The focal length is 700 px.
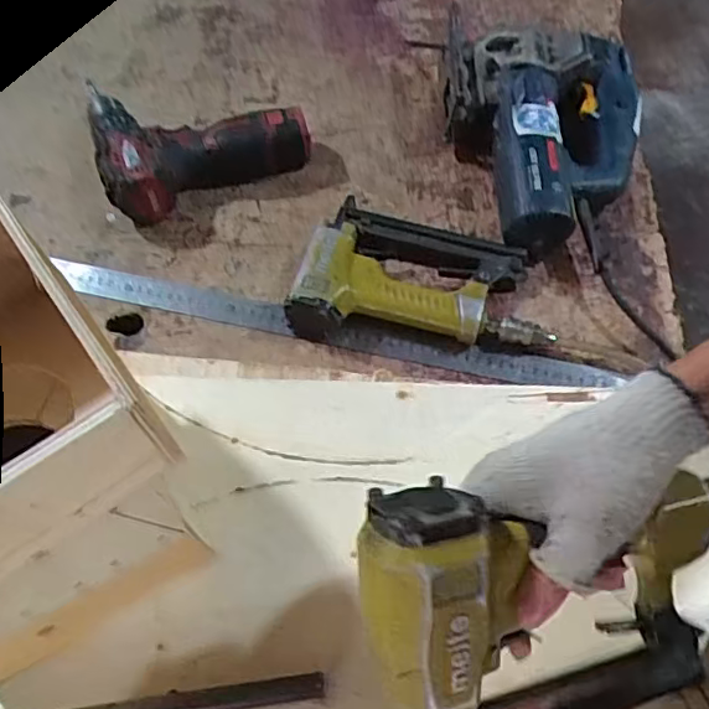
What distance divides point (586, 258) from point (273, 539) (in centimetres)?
38.9

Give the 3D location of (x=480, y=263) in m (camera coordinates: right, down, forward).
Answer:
(0.117, -0.085, 0.654)

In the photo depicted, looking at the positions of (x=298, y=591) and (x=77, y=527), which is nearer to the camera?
(x=77, y=527)

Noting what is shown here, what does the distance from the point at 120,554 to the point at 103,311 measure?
0.293 meters

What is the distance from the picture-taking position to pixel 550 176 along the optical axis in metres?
0.628

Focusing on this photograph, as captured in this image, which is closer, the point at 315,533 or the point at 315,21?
the point at 315,533

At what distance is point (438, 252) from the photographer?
659 mm

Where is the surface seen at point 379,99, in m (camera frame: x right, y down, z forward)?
(0.028, -0.280, 0.773)

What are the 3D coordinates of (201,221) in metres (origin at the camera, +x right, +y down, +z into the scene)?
(-0.154, -0.134, 0.704)

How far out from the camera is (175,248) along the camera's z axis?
2.257 ft

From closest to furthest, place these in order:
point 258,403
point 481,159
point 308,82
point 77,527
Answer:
1. point 77,527
2. point 258,403
3. point 481,159
4. point 308,82

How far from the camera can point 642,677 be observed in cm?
41.7

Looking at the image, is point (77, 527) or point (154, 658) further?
point (154, 658)

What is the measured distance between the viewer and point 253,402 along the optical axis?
1.876 feet

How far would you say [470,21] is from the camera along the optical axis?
0.821 m

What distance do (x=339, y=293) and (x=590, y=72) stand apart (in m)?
0.343

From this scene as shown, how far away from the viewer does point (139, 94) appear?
2.607 feet

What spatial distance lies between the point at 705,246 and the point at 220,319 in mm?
1286

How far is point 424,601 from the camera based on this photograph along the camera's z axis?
0.323 meters

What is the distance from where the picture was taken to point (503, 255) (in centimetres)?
64.7

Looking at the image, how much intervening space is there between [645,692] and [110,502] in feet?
1.121

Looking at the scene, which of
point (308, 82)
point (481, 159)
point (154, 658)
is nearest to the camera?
point (154, 658)

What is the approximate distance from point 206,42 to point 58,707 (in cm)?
70.4
